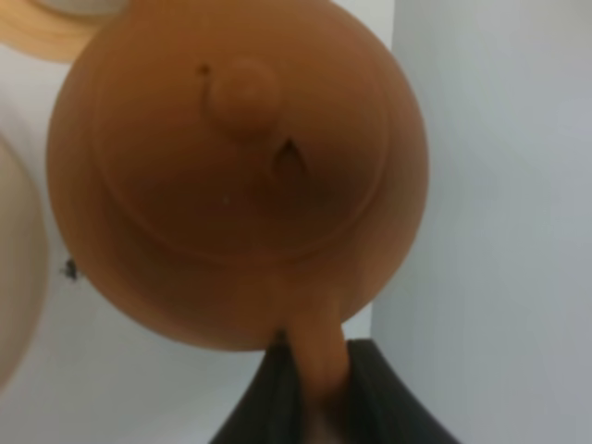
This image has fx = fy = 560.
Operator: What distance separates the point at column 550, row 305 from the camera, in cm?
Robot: 31.7 centimetres
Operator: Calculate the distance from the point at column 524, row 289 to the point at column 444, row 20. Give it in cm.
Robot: 16.0 centimetres
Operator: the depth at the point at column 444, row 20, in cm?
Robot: 32.6 centimetres
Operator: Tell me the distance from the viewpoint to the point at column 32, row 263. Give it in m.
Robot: 0.163 metres
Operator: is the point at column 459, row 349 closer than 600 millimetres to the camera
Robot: Yes
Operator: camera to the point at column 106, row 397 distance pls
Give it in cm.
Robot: 20.2 centimetres
